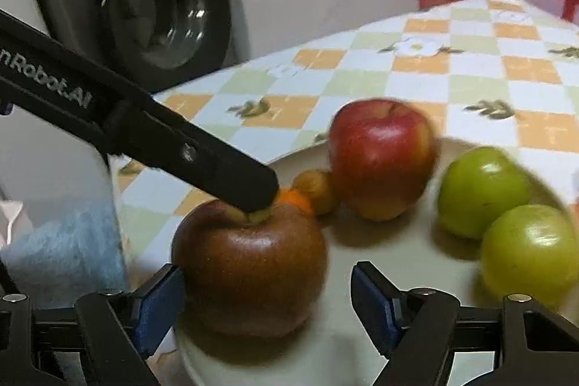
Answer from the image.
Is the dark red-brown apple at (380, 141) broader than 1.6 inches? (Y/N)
Y
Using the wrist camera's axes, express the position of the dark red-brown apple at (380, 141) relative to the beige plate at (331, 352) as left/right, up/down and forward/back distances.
Right: 1.0 inches, up: 3.6 inches and forward: 1.1 inches
